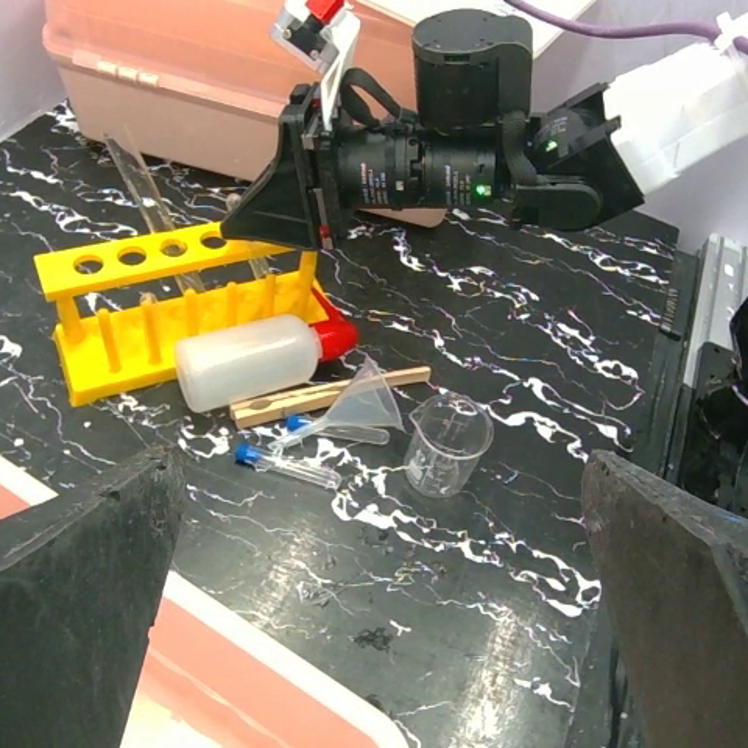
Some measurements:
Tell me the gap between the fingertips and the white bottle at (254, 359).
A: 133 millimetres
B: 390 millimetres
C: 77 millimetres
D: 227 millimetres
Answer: B
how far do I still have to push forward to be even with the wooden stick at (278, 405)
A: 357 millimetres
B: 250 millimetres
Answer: B
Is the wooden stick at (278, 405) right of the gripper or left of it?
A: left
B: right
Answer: A
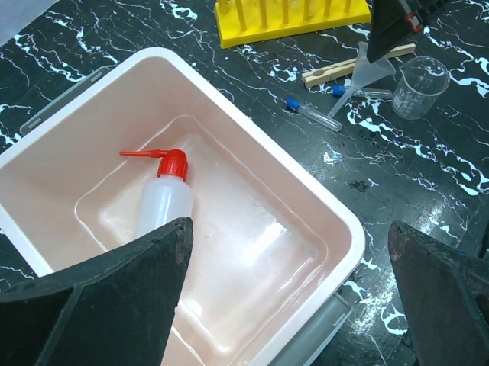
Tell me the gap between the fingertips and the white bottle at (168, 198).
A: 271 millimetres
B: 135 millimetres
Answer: A
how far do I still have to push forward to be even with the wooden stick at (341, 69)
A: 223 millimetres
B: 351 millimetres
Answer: B
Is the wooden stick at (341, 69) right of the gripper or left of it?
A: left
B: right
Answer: B
